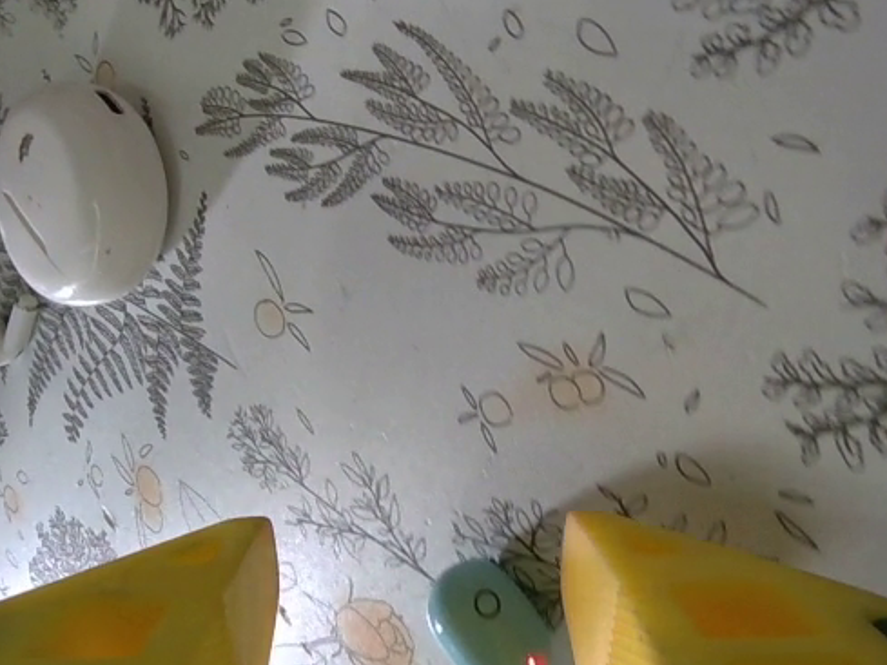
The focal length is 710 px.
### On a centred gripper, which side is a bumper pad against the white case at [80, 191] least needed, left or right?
right

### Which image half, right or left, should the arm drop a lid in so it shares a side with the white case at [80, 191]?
left

